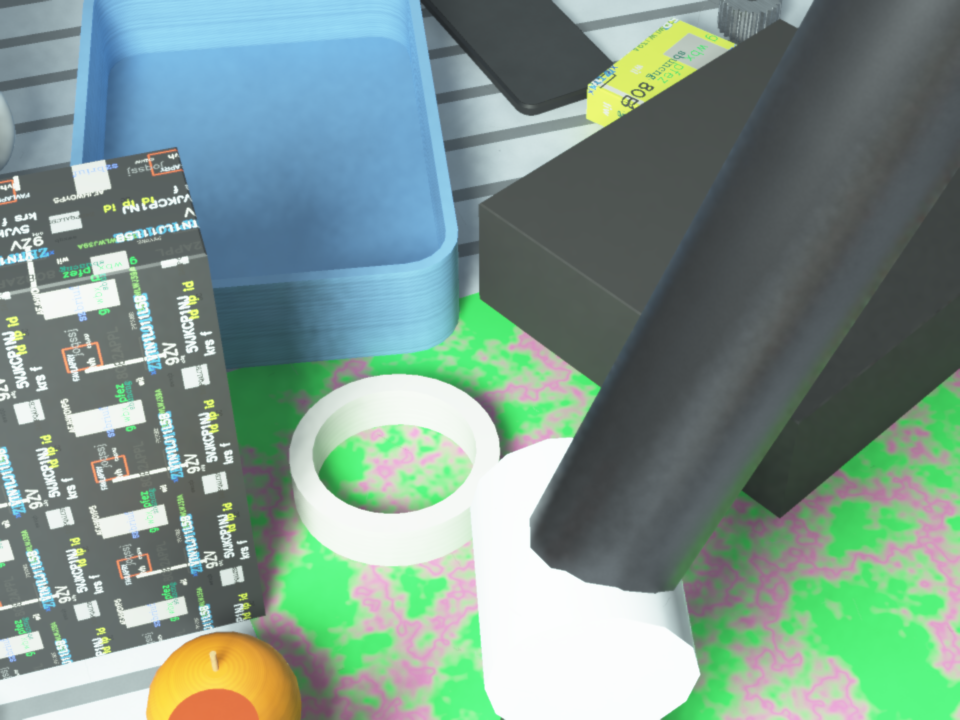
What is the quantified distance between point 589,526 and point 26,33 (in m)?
0.694

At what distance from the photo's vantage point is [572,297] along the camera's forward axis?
813mm

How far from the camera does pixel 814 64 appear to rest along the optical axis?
389 mm

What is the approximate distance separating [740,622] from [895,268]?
190 millimetres

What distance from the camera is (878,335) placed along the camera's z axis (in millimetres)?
767

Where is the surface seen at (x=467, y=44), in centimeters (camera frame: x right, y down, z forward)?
(-0.8, -19.4, 103.0)

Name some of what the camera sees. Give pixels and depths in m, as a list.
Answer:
- bin (289, 163): 0.956 m

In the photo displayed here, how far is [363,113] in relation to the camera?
0.989 m

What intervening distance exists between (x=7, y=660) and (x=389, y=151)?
38.4 centimetres

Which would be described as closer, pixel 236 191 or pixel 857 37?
pixel 857 37

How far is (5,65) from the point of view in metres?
1.029

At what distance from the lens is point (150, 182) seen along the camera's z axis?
2.014 ft

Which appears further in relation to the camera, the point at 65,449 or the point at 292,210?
the point at 292,210

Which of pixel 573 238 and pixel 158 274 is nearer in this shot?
pixel 158 274

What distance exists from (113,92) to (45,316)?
44.9 centimetres

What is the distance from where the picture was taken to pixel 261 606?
0.735m

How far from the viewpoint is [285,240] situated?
2.987 ft

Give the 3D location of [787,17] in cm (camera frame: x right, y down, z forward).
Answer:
(19.5, -21.7, 106.2)
